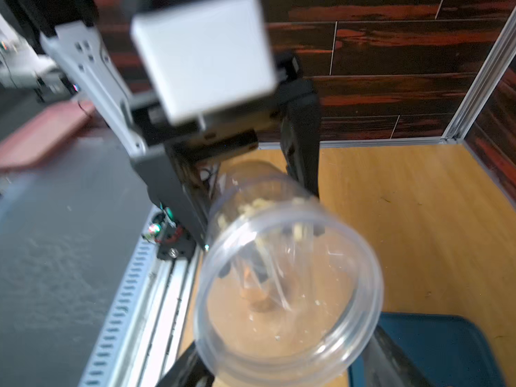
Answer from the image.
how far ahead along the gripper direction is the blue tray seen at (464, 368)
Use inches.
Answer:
Around 5.9 inches to go.
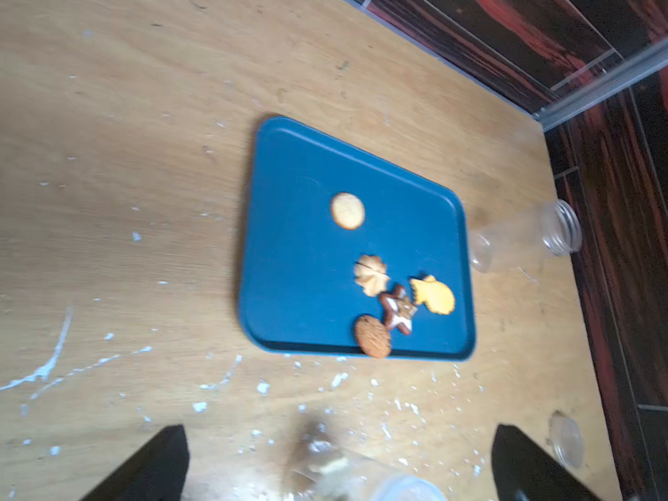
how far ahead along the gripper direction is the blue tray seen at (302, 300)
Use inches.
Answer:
Around 7.6 inches to go.
